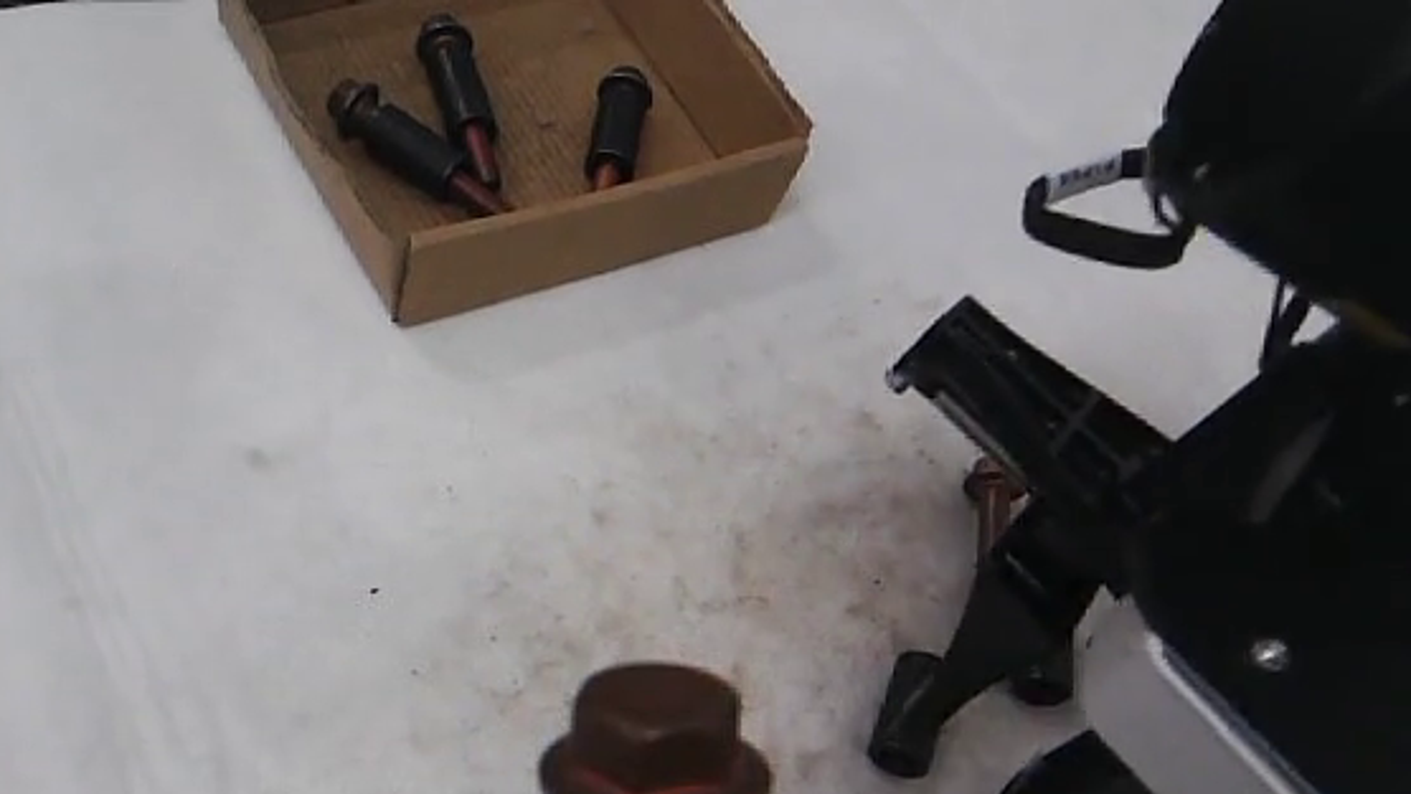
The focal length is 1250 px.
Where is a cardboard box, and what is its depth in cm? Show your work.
Location: (592, 237)
Endpoints: (303, 163), (800, 163)
Size in the image = 800 - 303 = 497 px
Physical size ≈ 16.8 cm
Distance from the camera = focal length * physical size / size in the image = 1250 * 16.8 / 497 = 42.3 cm
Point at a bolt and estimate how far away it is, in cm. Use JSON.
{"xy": [650, 747], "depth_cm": 10.3}
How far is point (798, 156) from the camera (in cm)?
43.4
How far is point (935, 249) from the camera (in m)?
0.478
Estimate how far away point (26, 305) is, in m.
0.376
